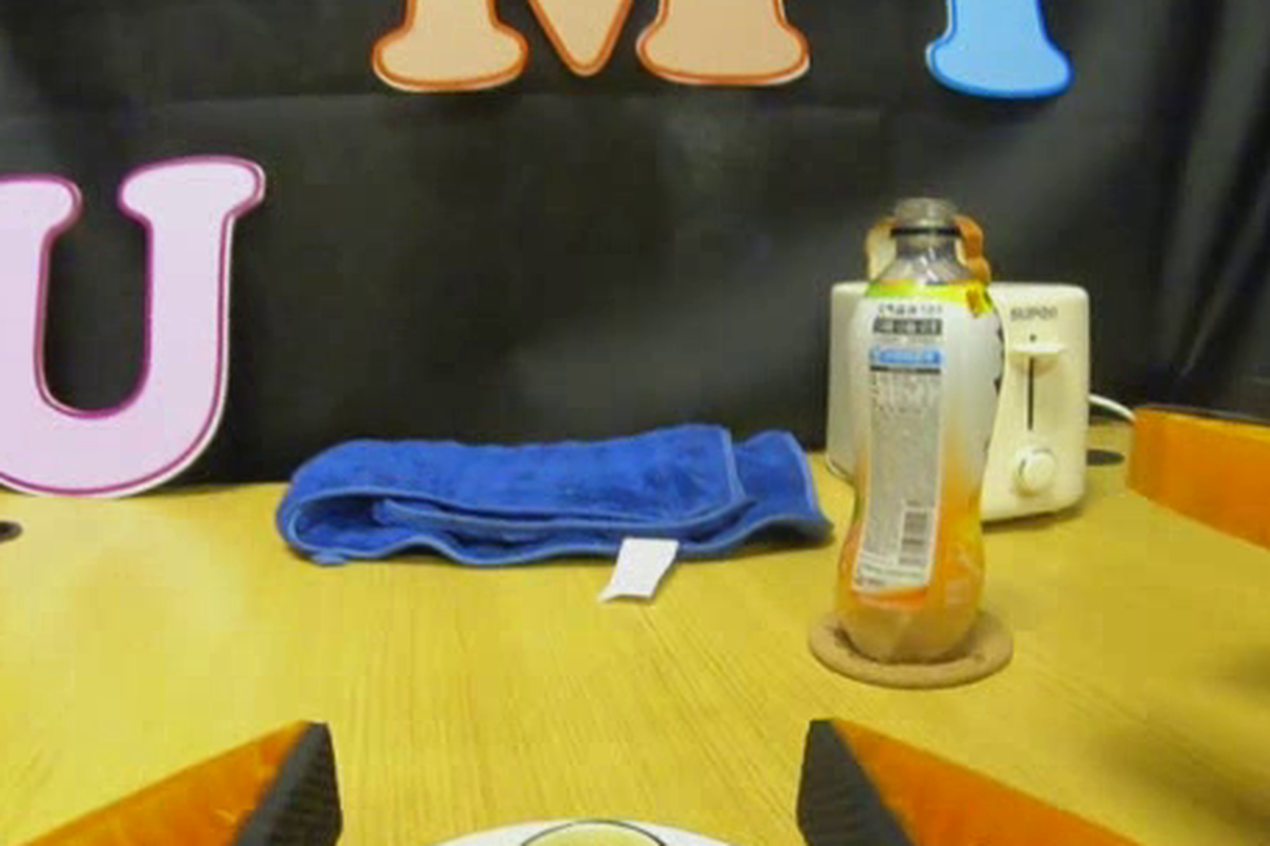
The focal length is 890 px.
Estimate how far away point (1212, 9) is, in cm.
61.3
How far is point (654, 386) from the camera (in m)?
0.692
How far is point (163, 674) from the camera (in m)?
0.323
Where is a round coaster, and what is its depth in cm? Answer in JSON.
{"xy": [981, 651], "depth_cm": 30.7}
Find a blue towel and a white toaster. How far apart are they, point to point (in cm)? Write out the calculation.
Blue towel: pixel (498, 503), depth ≈ 51.2 cm
White toaster: pixel (1045, 308), depth ≈ 43.2 cm
Offset in the image plane ≈ 32.3 cm
Depth offset = 51.2 - 43.2 = 8.0 cm
Straight-line distance = √(offset in the image plane² + depth offset²) = √(32.3² + 8.0²) = 33.3 cm
